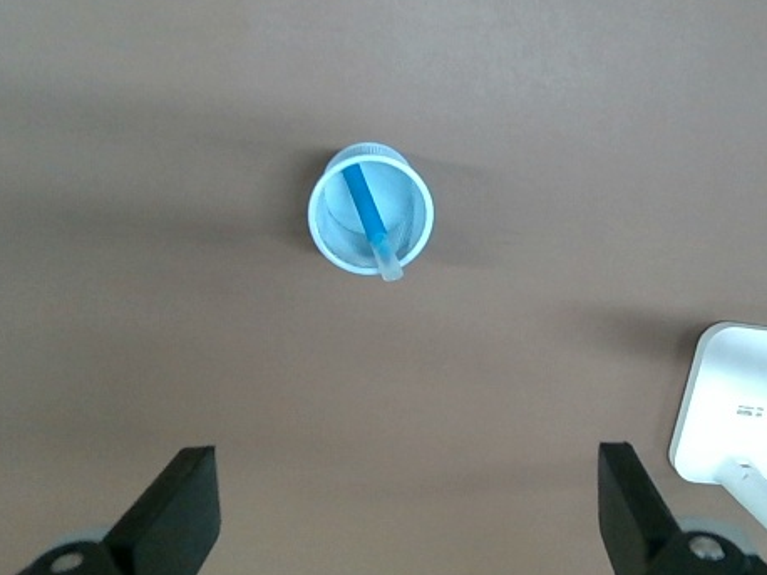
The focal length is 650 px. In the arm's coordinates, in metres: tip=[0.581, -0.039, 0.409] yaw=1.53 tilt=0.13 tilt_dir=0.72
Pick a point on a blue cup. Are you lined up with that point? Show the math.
Blue cup: at (372, 210)
Where the gripper would land: (391, 195)
Error right in the image ~ -0.015 m
Error up in the image ~ -0.003 m
Image right, in the arm's axes = (cos(yaw), sin(yaw)) = (cos(1.53), sin(1.53)) = (0.041, 0.999)
Image up, in the arm's axes = (-sin(yaw), cos(yaw)) = (-0.999, 0.041)
Move = error right * image right + error up * image up = -0.015 * (0.041, 0.999) + (-0.003) * (-0.999, 0.041) = (0.002, -0.015) m
Target = tip + move = (0.581, -0.039) + (0.002, -0.015) = (0.583, -0.054) m
Distance to move = sqrt(0.002**2 + (-0.015)**2) = 0.015 m
Lined up (within 0.02 m)? 0.015 < 0.02, so yes
